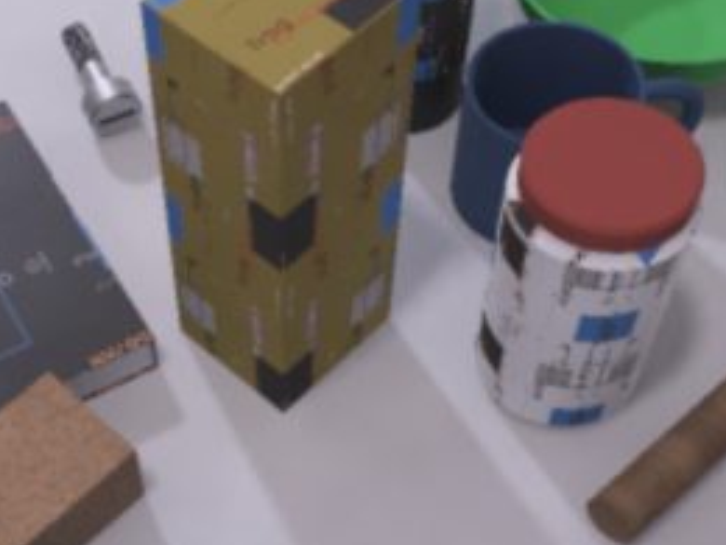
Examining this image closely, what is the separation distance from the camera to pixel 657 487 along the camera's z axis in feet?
2.02

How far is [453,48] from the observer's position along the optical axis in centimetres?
72.5

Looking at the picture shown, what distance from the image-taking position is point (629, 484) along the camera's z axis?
0.61 metres

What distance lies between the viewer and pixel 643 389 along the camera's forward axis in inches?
26.51

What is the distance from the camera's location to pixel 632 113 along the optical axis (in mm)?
579

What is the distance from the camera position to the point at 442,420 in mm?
659
